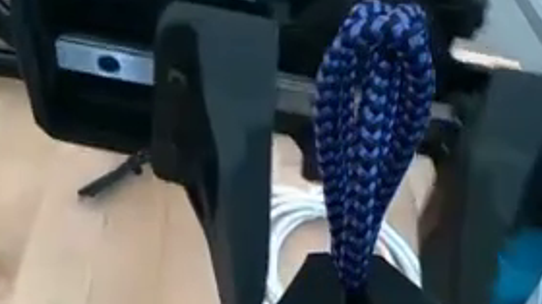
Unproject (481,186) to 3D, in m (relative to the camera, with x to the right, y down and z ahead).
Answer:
(0.048, 0.008, 0.143)

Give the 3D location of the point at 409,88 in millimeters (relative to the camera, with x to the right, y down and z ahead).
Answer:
(21, -10, 96)

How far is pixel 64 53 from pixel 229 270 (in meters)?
0.084

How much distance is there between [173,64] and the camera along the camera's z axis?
15.8 cm

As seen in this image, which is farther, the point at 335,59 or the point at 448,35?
the point at 448,35

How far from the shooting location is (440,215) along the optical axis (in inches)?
6.33

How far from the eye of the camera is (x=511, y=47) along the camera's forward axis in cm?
274.9

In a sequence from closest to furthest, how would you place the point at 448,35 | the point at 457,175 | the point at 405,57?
the point at 405,57, the point at 457,175, the point at 448,35

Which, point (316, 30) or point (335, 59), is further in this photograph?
point (316, 30)

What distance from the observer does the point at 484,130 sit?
152 mm

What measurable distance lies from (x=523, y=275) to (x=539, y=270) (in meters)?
0.014

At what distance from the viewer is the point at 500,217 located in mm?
139

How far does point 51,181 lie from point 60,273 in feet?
0.287

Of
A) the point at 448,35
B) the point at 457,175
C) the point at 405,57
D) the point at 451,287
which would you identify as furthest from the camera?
the point at 448,35

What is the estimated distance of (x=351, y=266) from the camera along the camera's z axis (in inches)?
3.78

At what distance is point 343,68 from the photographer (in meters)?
0.096

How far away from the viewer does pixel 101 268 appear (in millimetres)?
444

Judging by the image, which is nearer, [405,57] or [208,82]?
[405,57]

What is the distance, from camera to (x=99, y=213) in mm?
478

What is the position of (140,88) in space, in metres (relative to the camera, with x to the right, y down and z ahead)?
(-0.039, -0.019, 0.193)

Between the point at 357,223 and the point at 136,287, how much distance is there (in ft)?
1.204

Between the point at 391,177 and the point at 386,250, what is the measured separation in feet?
1.422

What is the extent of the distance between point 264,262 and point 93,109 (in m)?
0.092
